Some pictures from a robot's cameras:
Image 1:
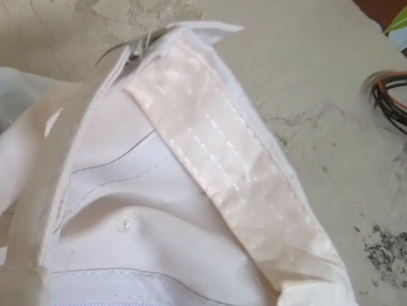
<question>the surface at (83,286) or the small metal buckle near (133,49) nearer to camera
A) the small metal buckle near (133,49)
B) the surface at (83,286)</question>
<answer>A</answer>
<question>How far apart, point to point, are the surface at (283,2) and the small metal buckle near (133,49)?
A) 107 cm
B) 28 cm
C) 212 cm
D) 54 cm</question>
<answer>B</answer>
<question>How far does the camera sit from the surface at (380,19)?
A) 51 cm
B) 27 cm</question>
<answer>A</answer>
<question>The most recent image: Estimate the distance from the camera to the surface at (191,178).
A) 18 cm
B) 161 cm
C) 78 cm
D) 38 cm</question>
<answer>A</answer>
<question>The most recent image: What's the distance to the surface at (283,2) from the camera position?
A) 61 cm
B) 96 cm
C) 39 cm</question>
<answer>C</answer>
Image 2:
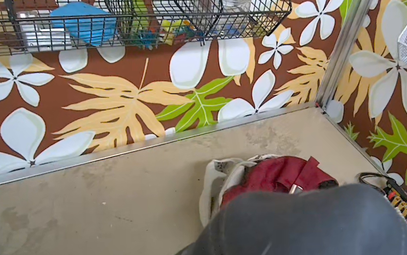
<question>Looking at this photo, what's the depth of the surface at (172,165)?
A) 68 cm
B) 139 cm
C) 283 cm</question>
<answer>A</answer>
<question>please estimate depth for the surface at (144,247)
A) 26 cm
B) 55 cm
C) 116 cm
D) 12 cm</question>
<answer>B</answer>
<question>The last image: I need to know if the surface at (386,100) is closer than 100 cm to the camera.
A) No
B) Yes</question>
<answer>B</answer>
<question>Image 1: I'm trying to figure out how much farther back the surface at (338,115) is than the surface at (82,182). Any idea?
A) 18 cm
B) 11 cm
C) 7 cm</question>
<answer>A</answer>
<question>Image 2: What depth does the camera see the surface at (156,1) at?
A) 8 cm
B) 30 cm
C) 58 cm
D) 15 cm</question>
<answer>C</answer>
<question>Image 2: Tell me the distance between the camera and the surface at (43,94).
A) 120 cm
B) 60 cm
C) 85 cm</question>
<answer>B</answer>
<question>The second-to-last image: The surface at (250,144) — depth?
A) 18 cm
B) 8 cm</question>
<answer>A</answer>
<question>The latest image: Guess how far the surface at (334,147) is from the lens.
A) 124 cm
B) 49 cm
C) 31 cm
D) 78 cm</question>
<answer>D</answer>
